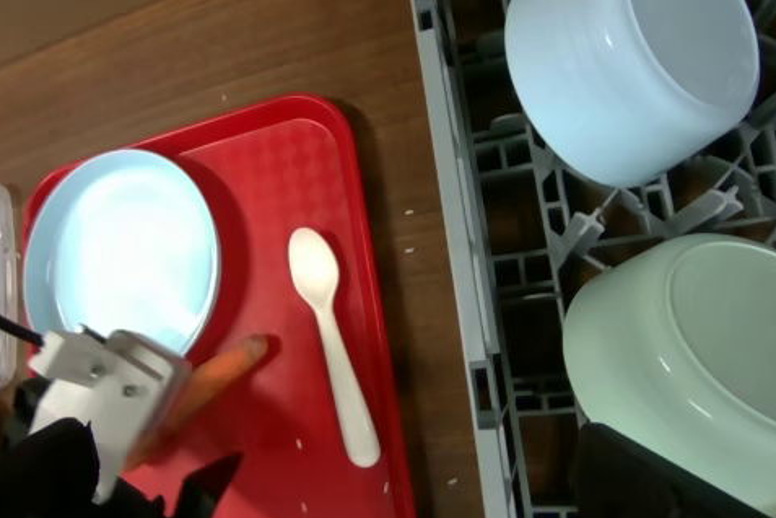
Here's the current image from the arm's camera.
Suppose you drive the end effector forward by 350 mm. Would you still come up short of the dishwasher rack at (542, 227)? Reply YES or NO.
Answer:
NO
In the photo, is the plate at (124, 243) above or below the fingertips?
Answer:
The plate at (124, 243) appears above the fingertips in the photo.
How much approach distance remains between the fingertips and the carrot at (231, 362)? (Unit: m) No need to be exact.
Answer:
0.22 m ahead.
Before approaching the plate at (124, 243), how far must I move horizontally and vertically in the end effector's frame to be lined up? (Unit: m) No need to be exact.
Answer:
Move the gripper 0.17 m to the left and 0.10 m down.
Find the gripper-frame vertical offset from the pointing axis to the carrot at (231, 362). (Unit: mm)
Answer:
Move 140 mm down.
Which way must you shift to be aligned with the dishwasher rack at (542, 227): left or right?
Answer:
Looks like right.
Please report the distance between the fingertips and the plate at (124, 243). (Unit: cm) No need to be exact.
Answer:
Close to 37 cm.
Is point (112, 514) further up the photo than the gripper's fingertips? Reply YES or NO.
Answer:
NO.
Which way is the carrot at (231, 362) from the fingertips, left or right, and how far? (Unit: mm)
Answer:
Estimate: 67 mm to the left.
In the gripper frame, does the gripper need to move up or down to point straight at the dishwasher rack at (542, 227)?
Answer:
Go down.
